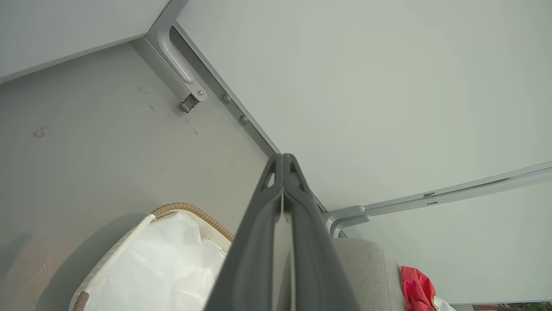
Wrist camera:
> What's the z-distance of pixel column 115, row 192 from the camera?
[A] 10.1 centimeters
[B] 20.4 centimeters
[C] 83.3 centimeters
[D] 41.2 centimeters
D
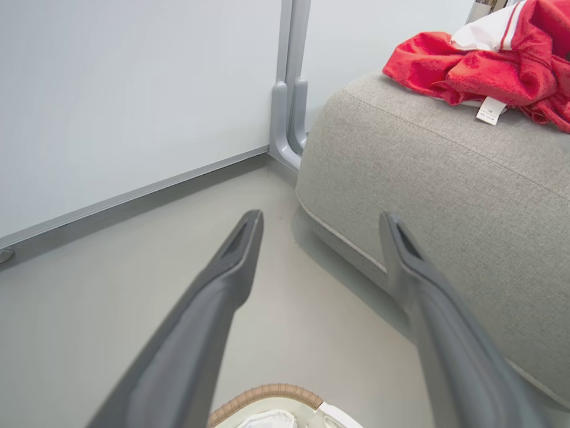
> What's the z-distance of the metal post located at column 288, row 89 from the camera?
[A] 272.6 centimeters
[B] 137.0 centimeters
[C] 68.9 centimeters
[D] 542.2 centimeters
C
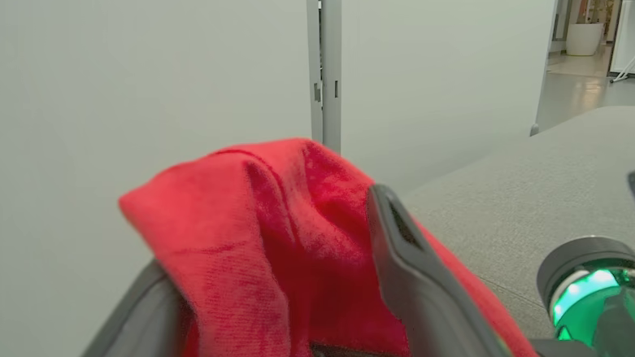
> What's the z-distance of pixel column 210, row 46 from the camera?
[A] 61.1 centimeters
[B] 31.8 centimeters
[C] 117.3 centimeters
A
